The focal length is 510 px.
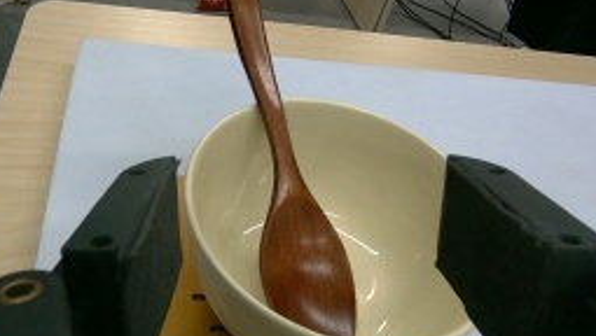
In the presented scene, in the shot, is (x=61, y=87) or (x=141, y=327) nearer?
(x=141, y=327)

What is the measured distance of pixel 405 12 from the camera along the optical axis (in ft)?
7.009

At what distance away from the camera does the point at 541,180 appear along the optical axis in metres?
0.352

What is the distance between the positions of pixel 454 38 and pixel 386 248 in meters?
2.021

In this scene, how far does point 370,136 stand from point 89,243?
0.182 meters

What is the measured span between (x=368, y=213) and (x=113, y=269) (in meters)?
0.189

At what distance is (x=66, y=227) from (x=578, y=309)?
0.217 metres

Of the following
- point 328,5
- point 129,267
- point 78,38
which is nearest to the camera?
point 129,267

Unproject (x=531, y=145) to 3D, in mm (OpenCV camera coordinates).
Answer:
(171, -16, 381)

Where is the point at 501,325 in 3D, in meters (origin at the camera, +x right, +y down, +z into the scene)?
(0.033, 0.025, 0.084)

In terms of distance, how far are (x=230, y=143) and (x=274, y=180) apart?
25 mm

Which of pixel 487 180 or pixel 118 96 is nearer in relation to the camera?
pixel 487 180

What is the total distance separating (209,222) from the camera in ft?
0.673

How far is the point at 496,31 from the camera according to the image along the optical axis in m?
2.213

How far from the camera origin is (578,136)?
406mm

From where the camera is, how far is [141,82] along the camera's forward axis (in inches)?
12.64

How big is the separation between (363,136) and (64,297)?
0.189 metres

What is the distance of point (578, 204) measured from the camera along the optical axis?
0.345m

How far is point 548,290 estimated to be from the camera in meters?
0.074

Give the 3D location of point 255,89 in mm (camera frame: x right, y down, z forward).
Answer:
(-18, -34, 219)

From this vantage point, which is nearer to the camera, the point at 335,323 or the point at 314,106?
the point at 335,323

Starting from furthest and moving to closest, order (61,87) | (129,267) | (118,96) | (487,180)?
1. (61,87)
2. (118,96)
3. (487,180)
4. (129,267)

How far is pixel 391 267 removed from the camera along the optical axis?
238 mm
